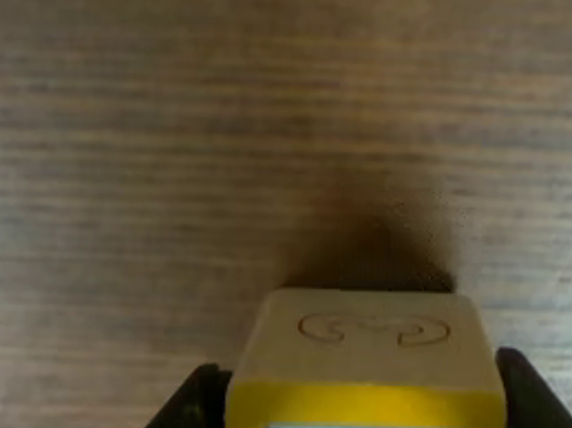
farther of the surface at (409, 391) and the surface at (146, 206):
the surface at (146, 206)
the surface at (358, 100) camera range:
9.4 cm
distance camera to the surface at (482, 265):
10.4 cm
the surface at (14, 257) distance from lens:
10.7 cm
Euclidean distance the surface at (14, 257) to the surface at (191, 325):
2.7 cm
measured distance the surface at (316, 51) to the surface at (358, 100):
0.9 cm
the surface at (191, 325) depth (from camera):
11.1 cm
